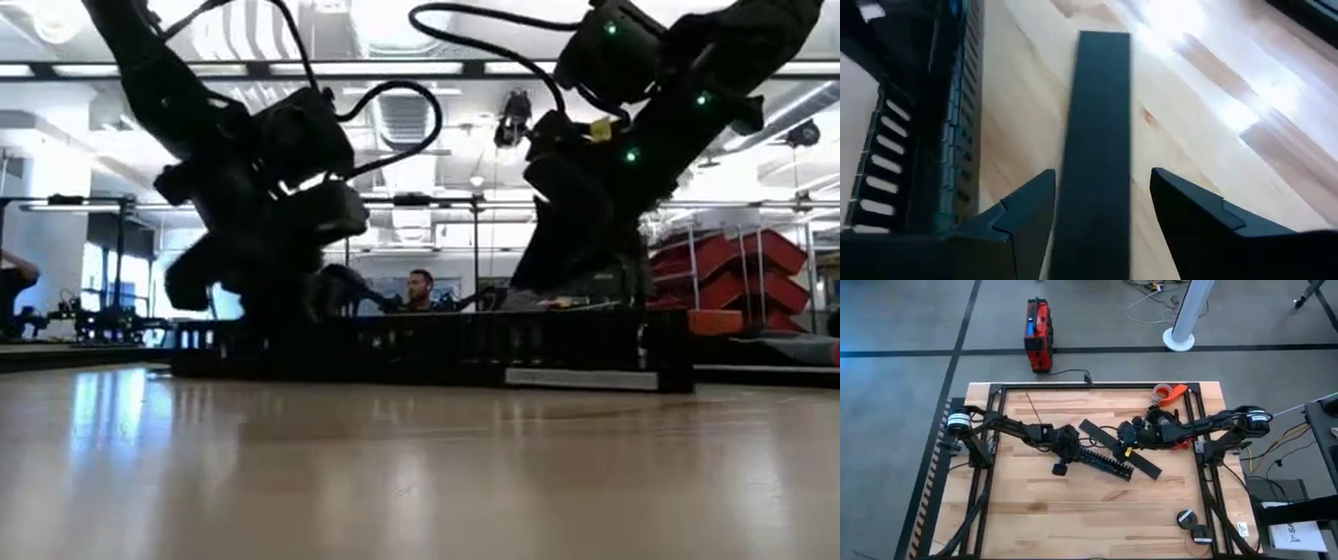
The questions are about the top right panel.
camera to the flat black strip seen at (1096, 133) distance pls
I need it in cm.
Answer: about 19.7 cm
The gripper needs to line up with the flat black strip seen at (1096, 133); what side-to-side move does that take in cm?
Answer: 0.5 cm to the left
